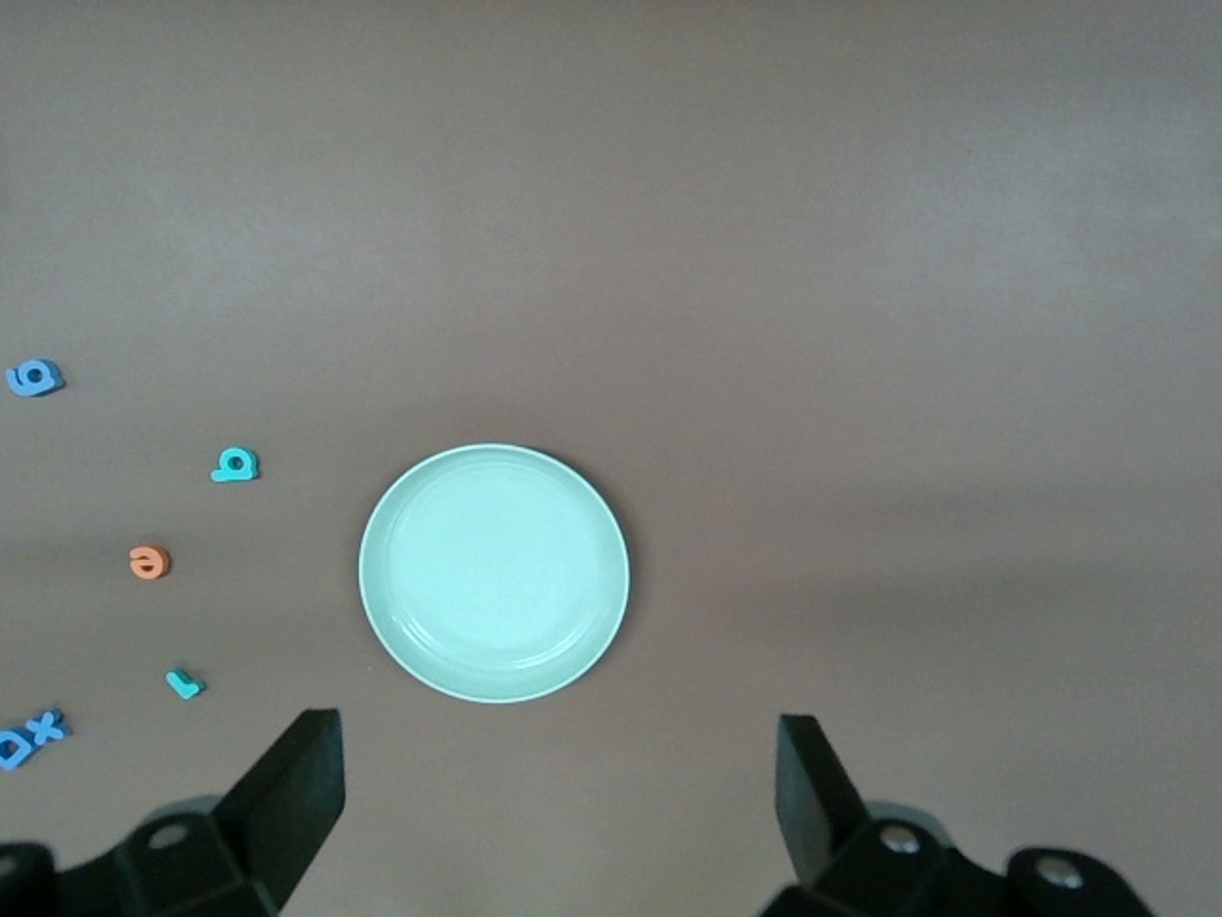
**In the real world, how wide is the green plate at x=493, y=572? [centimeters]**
19.9 cm

